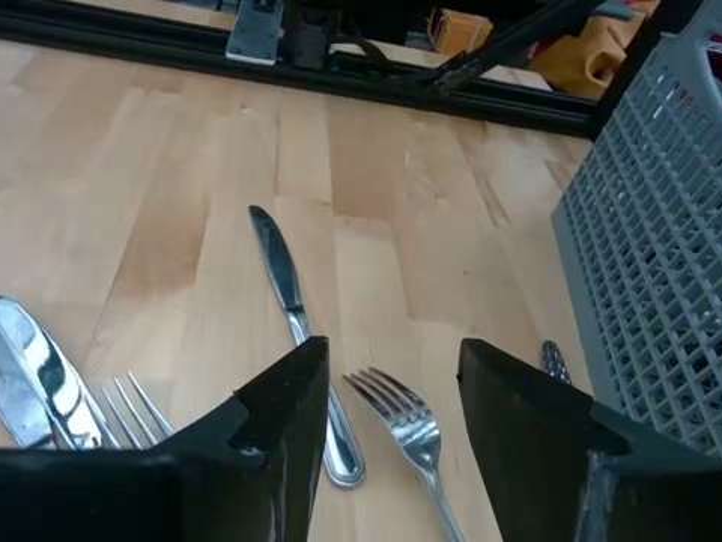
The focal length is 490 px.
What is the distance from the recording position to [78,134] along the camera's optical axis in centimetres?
37.5

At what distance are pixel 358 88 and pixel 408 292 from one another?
278 mm

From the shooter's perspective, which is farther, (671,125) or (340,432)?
(671,125)

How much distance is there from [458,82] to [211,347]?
0.40m

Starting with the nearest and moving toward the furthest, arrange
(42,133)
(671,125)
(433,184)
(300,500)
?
(300,500) < (671,125) < (42,133) < (433,184)

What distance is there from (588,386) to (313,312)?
7.26 inches

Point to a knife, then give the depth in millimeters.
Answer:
(286, 279), 317 millimeters

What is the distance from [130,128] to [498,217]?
32.2cm

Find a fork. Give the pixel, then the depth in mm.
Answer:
(409, 429), 243 mm

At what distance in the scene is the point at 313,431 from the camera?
88 millimetres

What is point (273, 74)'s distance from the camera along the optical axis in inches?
19.56

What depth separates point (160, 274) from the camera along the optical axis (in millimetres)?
298

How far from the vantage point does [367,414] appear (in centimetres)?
26.7

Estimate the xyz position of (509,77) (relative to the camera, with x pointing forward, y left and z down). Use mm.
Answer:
(672, -200, -263)

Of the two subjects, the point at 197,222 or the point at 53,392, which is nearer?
the point at 53,392

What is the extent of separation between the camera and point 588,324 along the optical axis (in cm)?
34.4

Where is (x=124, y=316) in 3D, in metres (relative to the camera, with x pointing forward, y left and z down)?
(0.271, 0.136, 0.026)

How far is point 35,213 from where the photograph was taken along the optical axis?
0.31m

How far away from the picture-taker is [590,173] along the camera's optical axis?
0.40 meters
